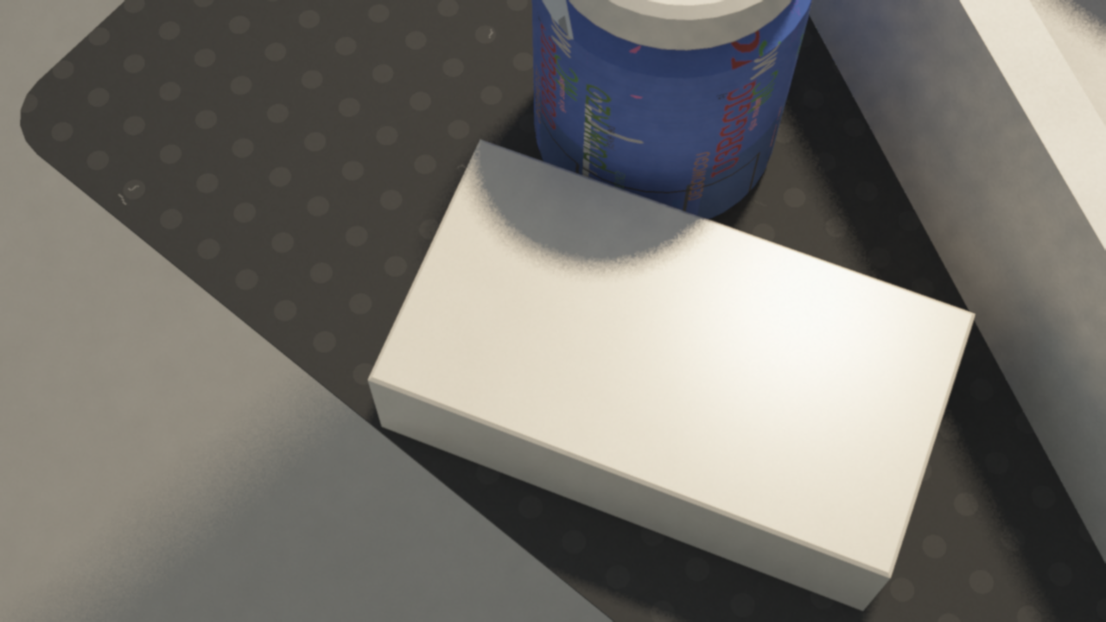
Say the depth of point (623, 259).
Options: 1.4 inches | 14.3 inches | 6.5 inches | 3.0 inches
14.3 inches
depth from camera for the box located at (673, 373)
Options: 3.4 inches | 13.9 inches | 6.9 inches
13.9 inches
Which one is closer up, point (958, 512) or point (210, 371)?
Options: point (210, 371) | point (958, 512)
point (958, 512)
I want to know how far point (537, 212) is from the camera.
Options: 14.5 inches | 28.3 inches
14.5 inches
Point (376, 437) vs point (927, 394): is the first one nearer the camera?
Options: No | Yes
No
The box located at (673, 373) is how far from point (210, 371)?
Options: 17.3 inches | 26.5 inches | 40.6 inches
40.6 inches
